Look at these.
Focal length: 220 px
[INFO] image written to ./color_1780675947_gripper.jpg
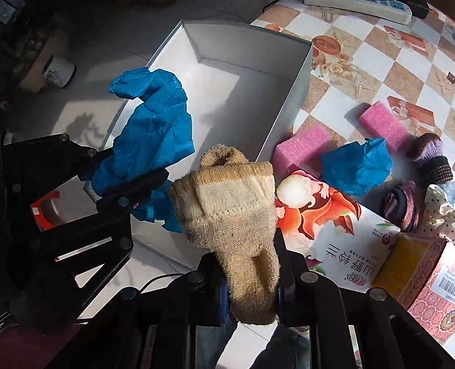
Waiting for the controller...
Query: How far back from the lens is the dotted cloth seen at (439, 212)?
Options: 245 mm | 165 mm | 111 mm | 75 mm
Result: 165 mm
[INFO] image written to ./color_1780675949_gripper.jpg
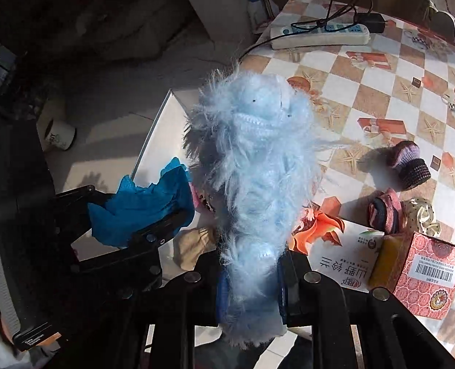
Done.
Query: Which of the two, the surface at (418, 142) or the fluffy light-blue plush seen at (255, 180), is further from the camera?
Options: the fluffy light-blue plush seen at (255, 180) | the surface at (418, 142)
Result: the surface at (418, 142)
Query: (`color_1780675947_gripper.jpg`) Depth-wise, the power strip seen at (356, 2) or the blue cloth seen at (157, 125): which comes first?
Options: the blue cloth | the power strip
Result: the blue cloth
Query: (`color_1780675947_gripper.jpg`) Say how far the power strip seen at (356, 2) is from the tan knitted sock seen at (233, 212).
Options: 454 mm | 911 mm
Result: 454 mm
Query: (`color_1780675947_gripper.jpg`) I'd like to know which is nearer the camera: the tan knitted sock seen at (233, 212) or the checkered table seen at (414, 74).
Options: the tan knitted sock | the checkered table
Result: the tan knitted sock
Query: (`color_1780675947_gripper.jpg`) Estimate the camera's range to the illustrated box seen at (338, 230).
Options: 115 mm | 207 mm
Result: 207 mm
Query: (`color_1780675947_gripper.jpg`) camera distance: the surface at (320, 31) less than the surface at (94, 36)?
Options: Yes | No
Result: Yes
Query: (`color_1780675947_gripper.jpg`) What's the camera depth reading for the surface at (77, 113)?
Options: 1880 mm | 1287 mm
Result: 1287 mm
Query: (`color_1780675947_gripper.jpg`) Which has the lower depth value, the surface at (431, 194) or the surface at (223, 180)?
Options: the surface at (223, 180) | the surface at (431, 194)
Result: the surface at (223, 180)
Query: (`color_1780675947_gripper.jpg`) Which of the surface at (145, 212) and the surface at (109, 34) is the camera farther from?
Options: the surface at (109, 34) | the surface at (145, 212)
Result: the surface at (109, 34)
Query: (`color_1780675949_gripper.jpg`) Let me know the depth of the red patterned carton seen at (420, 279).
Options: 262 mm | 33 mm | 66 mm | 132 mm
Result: 132 mm
